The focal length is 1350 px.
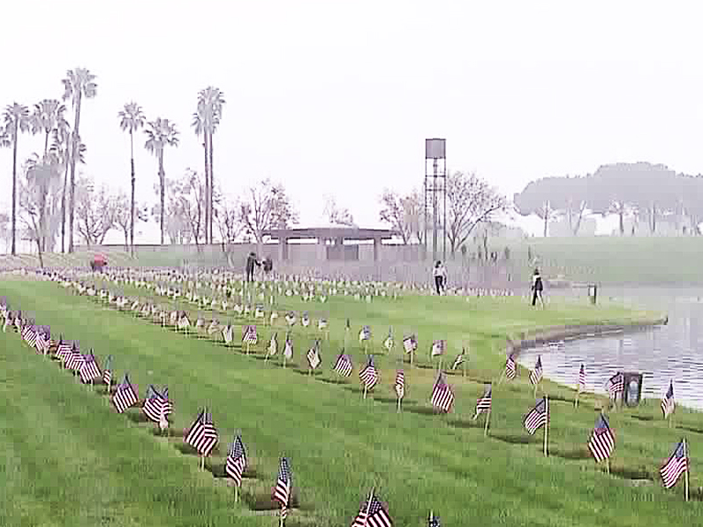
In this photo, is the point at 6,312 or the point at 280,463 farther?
the point at 6,312

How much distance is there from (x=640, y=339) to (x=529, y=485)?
3537 cm

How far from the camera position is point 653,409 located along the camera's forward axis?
23.9 metres

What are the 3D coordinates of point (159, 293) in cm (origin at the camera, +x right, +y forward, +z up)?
(-807, 5887, -130)

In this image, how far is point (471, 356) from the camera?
37.0 meters

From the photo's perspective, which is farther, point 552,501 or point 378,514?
point 552,501

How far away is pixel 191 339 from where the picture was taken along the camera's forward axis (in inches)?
1418

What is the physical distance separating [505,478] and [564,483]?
668mm

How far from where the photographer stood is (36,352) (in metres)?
29.7

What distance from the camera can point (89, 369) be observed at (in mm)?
24236

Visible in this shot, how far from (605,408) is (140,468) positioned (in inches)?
427

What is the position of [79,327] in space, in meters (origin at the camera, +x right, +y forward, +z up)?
(-7.43, 38.50, -1.80)

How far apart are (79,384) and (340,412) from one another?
506 centimetres

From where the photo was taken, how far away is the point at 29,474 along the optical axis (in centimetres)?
1460

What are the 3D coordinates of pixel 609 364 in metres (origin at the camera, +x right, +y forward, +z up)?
(7.43, 38.36, -2.90)

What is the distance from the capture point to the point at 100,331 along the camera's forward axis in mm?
37503

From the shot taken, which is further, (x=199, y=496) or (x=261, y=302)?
(x=261, y=302)

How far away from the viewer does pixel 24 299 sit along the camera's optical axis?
51.7m

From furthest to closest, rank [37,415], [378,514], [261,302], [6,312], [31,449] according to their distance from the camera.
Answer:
[261,302] > [6,312] > [37,415] > [31,449] > [378,514]

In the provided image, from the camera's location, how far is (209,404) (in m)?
21.4

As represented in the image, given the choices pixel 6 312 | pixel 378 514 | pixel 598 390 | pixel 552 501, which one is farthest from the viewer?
pixel 6 312

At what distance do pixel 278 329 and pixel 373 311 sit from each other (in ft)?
39.3

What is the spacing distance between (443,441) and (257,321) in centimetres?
2634
